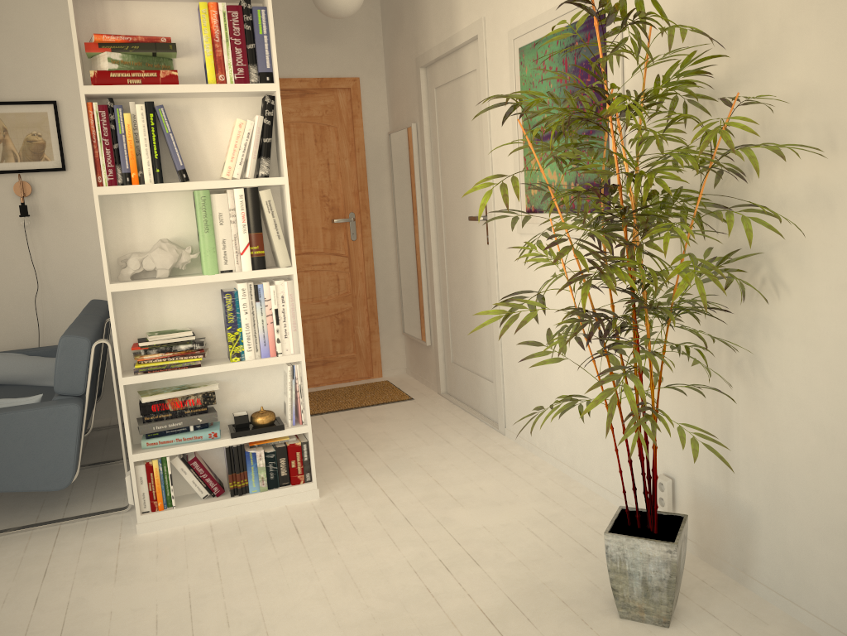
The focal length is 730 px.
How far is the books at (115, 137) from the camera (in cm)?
277.4
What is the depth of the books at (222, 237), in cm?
294.5
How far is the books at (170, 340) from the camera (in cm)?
292.0
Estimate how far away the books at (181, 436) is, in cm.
299.6
